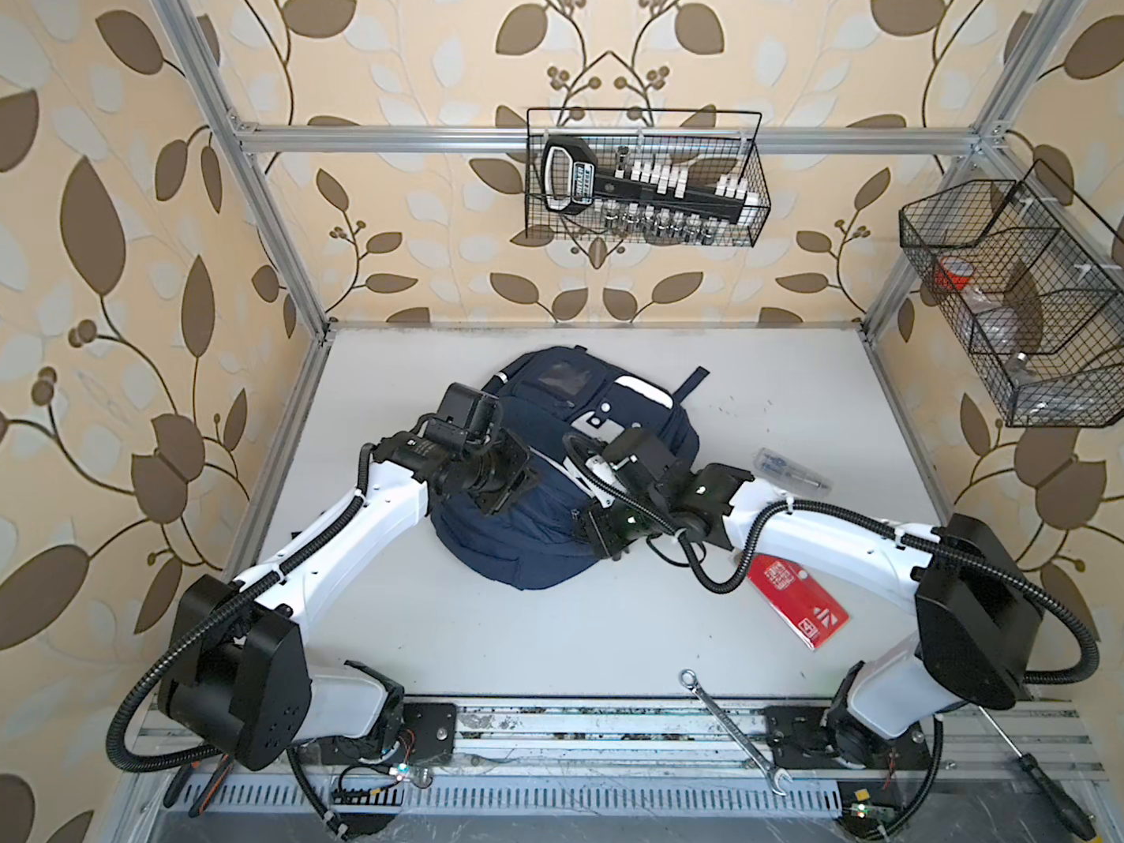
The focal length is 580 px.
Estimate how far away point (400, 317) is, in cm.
125.2
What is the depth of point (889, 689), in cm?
57.4
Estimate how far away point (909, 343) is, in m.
1.170
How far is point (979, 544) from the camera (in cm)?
45.7
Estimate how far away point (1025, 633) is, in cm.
45.9
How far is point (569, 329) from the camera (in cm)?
124.8
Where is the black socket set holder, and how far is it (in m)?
(572, 180), 0.876 m
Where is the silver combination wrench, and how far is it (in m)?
(689, 680), 0.799 m
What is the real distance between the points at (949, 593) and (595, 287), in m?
0.872
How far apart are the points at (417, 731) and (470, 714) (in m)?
0.070
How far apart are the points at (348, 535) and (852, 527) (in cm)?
43.7
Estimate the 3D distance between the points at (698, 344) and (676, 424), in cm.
26.6
